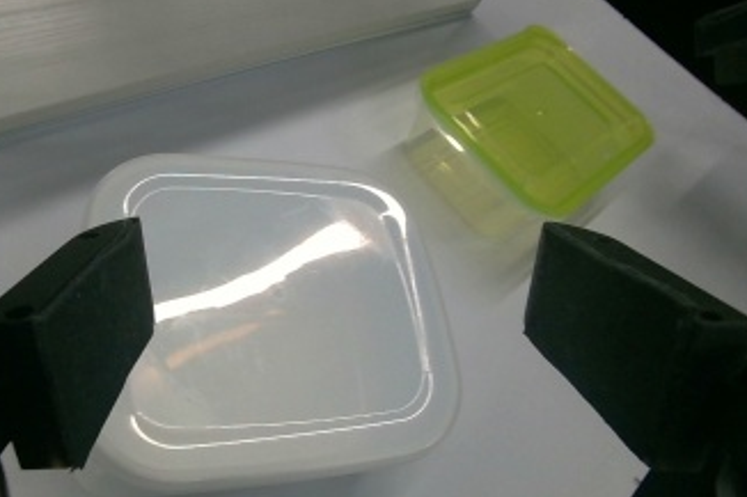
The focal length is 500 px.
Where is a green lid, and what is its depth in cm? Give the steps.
Location: (521, 101)
Opposite edges: (471, 54), (607, 181)
Span in pixels = sqrt((607 - 471)^2 + (181 - 54)^2) = 186 px
Physical span: about 10.8 cm
Distance = focal length * physical span / span in pixels = 500 * 10.8 / 186 = 29.0 cm
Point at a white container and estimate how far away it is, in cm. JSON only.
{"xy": [292, 385], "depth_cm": 15.3}
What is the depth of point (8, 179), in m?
0.227
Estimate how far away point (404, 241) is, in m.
0.193
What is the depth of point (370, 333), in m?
0.169
